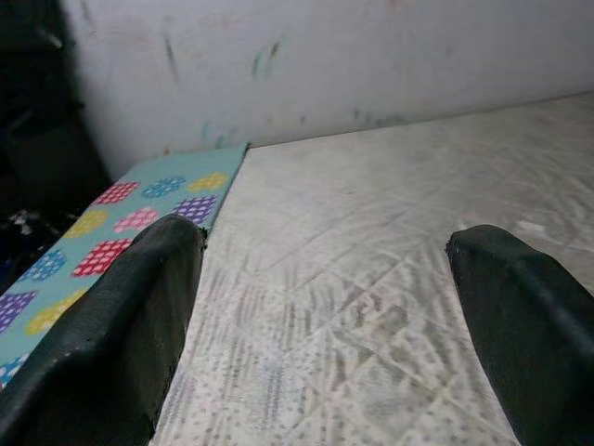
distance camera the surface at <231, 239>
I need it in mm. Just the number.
861
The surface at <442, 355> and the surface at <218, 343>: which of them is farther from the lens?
surface at <218, 343>
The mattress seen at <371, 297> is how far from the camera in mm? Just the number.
623
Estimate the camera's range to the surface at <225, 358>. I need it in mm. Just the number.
576
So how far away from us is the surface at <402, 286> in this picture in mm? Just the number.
633
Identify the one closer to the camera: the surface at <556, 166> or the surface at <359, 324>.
surface at <359, 324>
